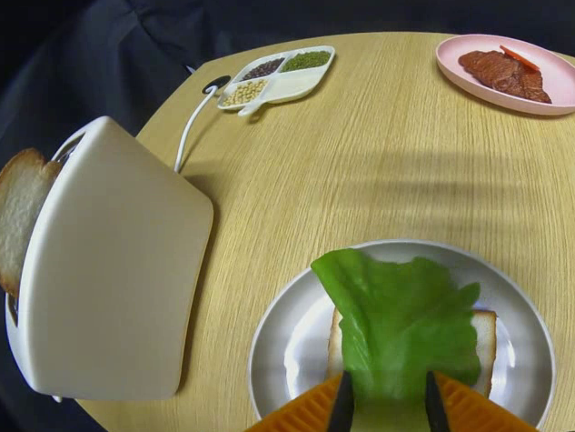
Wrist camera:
Please tell me the depth of the table at (437, 183) as seen from the camera. (Unit: centimetres) Approximately 23.5 cm.
Tell me the distance from the viewpoint to the spot at (241, 209). (Unit: centimetres) Approximately 30.0 cm.
Estimate the camera's range to the spot at (473, 190). (Unit: centimetres) Approximately 21.8 cm.
What's the length of the vector from the table at (437, 183) to the spot at (143, 317)? (Unit: centimetres) Approximately 27.2 cm.
